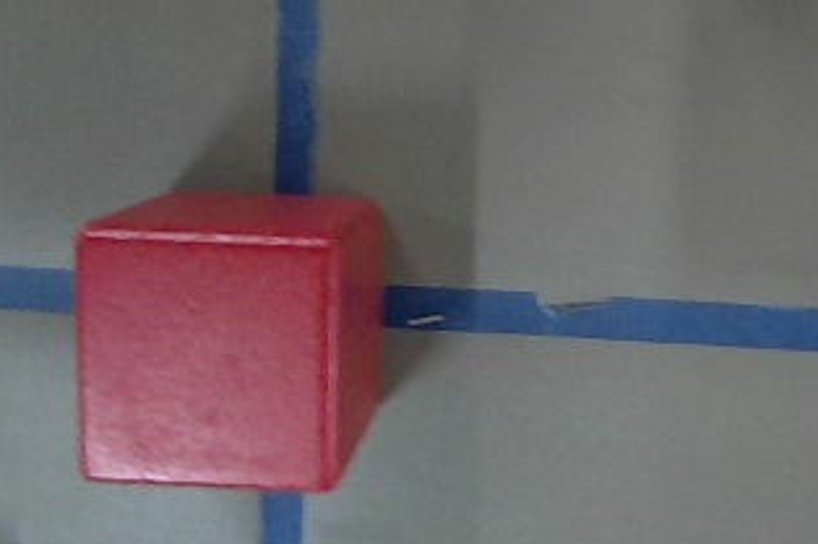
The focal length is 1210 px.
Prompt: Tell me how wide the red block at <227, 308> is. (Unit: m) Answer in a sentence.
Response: Measured across, the red block at <227, 308> comes to 0.059 metres.

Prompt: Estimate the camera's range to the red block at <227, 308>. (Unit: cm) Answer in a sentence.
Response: The red block at <227, 308> has a depth from the camera of 22.3 centimetres.

